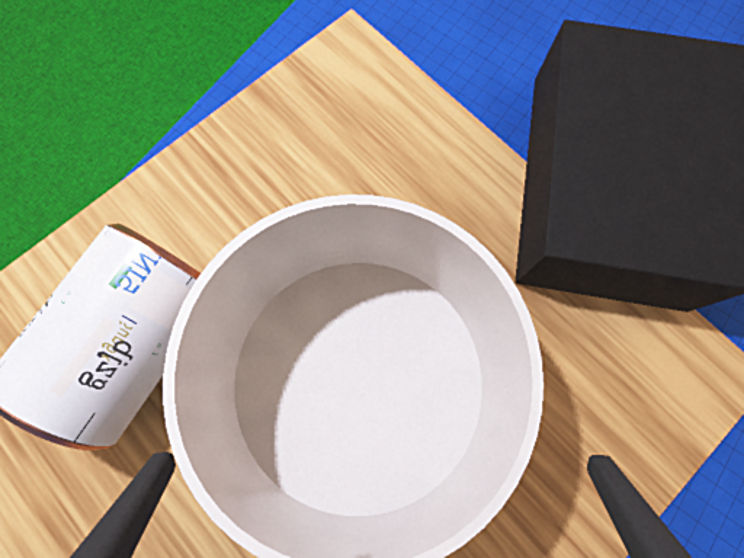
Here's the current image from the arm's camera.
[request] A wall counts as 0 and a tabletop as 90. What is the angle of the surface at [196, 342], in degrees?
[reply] 0
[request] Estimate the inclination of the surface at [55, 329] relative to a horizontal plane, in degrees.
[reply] 10
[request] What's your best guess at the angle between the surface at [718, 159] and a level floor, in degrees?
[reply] 0
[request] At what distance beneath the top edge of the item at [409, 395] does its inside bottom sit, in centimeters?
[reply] 9.0
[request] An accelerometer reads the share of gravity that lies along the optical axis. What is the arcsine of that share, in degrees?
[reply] 74
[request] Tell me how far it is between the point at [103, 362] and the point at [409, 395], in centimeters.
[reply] 17.4
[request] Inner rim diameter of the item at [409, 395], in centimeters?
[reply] 16.3
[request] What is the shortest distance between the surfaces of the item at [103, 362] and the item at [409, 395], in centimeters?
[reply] 1.3
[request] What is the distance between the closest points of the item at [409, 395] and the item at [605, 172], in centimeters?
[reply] 3.8
